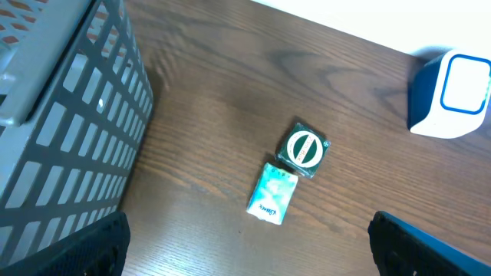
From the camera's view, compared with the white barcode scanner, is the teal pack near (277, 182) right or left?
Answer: left
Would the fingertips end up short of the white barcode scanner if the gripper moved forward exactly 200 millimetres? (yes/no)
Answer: yes
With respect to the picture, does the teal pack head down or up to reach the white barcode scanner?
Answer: up
